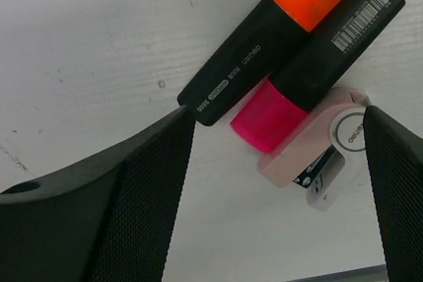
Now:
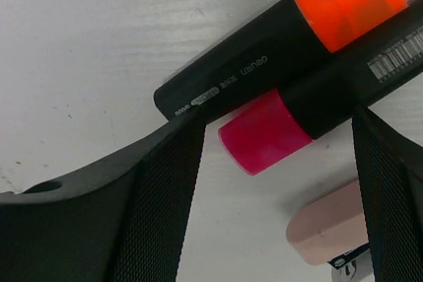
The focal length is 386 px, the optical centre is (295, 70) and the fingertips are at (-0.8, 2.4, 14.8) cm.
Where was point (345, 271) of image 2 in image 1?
[315, 189]
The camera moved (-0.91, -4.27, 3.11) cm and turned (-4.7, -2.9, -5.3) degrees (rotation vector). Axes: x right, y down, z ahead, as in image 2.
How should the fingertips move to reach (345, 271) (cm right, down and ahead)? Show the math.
Same point in image 1: (315, 189)
Lens distortion: small
Without the rotation = (315, 189) rotated by (4.7, 2.9, 5.3) degrees = (325, 158)
Disparity in y = 158 - 271 = -113 px
Pixels from centre = 158 - 70 = 88 px
Depth = (focal length * move down - pixels from centre * move ahead) / disparity = (386 * (-4.27) - 88 * 3.11) / (-113) = (-1648.22 - 273.68) / (-113) = -1921.9 / (-113) = 17.0 cm
Right of the camera ≈ 2.3 cm
Down from the camera ≈ 9.0 cm
From the fingertips = (right, down, depth) - fingertips = (2.3, 9.0, 17.0) - (-0.8, 2.4, 14.8) = (3.1, 6.6, 2.2) cm
If I closed now, would that point be between the fingertips? no
